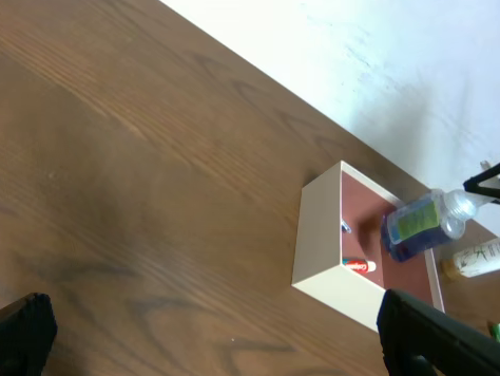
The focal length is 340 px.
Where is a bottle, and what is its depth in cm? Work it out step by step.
Pixel: (427, 224)
Edges: (424, 196), (448, 241)
Span in pixels = sqrt((448 - 424)**2 + (241 - 196)**2) = 51 px
Actual span ~ 7.0 cm
Depth = focal length * actual span / span in pixels = 340 * 7.0 / 51 = 46.7 cm
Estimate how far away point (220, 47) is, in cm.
69.7
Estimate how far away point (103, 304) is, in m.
0.346
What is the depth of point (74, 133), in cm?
42.8
